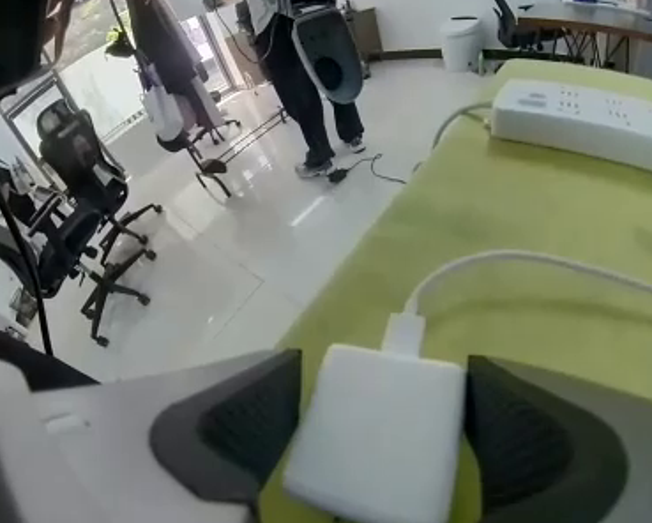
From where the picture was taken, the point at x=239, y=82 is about 4096 mm away.
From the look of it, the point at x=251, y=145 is 2362 mm from the camera.
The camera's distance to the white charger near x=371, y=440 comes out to 72 mm.
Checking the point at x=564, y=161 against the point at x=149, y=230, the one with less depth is the point at x=564, y=161.
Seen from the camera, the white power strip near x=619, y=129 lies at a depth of 101 mm.
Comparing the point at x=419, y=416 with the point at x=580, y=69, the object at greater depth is the point at x=580, y=69.
